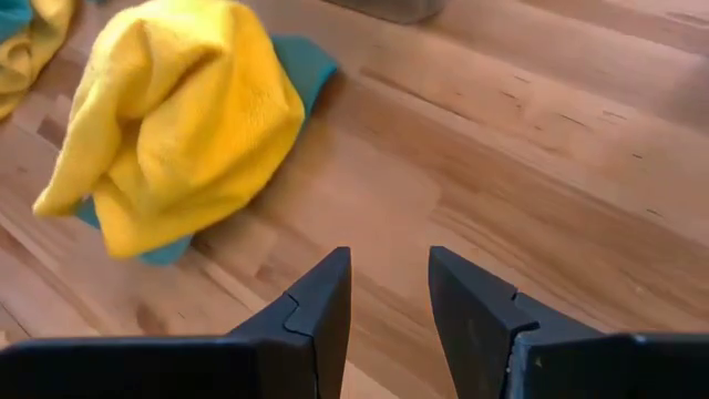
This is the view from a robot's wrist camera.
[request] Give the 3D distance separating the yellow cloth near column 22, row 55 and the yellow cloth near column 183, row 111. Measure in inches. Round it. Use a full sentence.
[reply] Between the yellow cloth near column 22, row 55 and the yellow cloth near column 183, row 111, the distance is 11 inches.
